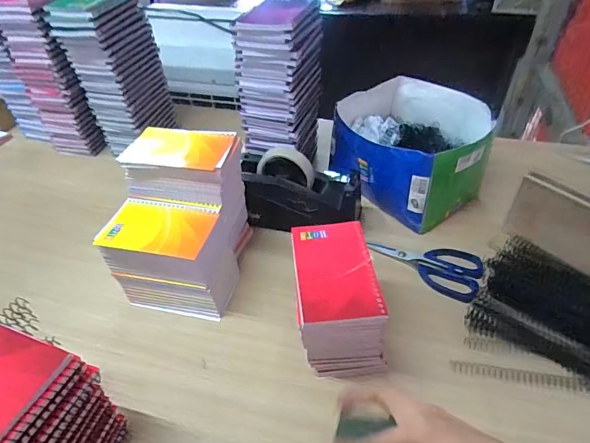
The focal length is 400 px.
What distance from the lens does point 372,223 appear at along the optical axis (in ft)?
2.11

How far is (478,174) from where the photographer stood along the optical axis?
63.5 cm

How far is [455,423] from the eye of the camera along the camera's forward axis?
289 mm

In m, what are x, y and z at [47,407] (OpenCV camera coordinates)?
(-0.189, 0.142, 0.305)

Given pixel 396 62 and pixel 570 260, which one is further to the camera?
pixel 396 62

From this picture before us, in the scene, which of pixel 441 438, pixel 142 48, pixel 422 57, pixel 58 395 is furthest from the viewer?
pixel 422 57

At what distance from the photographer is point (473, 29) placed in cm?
208.9

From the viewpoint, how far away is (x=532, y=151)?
816 mm

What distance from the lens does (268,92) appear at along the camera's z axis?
603 millimetres

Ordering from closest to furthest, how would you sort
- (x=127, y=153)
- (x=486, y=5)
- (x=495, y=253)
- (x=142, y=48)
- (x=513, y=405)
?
(x=513, y=405) < (x=127, y=153) < (x=495, y=253) < (x=142, y=48) < (x=486, y=5)

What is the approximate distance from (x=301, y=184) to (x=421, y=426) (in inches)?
15.53

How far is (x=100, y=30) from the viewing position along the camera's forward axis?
2.101 feet

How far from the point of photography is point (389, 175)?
1.979 ft

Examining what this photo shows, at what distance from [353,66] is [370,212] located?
193.5cm

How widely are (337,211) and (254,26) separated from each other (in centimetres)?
28.2

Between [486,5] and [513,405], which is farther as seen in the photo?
[486,5]

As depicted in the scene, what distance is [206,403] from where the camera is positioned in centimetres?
44.4

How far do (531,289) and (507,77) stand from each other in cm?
199.5

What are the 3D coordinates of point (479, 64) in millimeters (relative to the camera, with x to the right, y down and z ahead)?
(999, -850, 2161)

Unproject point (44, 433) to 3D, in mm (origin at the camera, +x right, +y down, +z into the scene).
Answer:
(-192, 162, 305)

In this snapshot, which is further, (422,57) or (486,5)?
(422,57)

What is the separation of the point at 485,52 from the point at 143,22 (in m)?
1.97

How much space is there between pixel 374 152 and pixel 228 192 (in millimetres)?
234
